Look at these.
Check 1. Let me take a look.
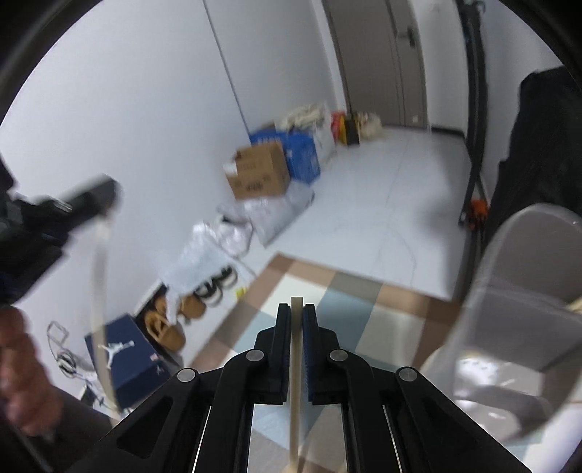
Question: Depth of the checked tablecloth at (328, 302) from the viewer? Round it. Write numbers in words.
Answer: twenty-five centimetres

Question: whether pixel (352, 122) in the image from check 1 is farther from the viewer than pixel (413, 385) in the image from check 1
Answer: yes

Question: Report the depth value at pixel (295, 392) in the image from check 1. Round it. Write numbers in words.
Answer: eleven centimetres

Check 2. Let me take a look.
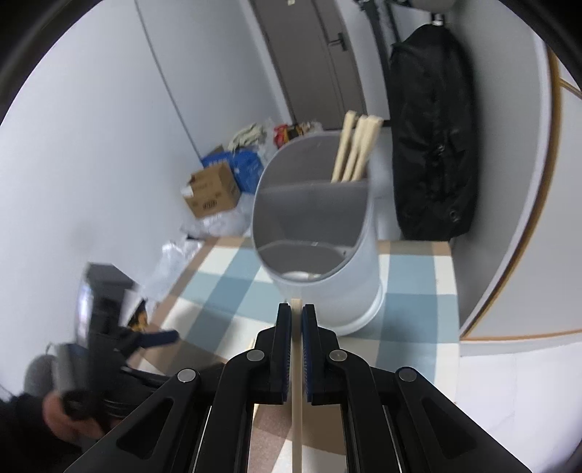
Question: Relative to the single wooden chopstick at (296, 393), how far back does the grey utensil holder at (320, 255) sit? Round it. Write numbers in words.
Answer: six centimetres

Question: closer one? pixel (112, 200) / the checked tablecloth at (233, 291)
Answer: the checked tablecloth at (233, 291)

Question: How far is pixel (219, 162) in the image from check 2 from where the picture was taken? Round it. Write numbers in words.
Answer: one hundred five centimetres

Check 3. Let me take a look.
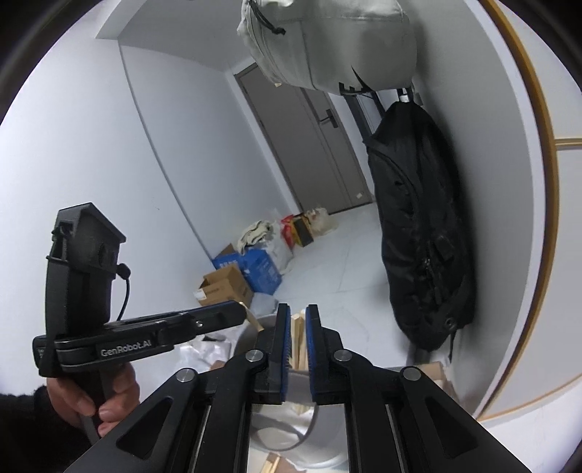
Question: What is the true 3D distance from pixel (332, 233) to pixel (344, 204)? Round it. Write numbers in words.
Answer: fifty-seven centimetres

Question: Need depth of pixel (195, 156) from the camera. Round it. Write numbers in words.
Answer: one hundred thirty-seven centimetres

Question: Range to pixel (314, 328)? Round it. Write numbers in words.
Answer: ten centimetres

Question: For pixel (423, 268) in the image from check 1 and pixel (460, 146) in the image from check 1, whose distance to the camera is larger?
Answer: pixel (460, 146) in the image from check 1

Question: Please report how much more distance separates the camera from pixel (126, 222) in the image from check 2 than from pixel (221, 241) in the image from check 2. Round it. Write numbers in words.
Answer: thirty-seven centimetres

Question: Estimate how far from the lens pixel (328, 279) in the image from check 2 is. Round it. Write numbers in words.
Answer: sixteen centimetres

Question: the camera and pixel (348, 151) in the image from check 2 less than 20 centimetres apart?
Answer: yes

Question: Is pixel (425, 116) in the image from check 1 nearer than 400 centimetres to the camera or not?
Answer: yes

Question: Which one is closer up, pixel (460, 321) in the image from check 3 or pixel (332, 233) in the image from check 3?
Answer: pixel (460, 321) in the image from check 3

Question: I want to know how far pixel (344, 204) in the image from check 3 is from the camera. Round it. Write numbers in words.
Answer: two hundred thirty-one centimetres

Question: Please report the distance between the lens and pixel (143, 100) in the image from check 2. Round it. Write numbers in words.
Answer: seventy-four centimetres

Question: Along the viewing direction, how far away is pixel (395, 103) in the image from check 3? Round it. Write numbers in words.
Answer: twenty-eight centimetres

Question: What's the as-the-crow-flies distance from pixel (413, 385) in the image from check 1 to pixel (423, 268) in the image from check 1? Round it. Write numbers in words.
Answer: seventy-seven centimetres

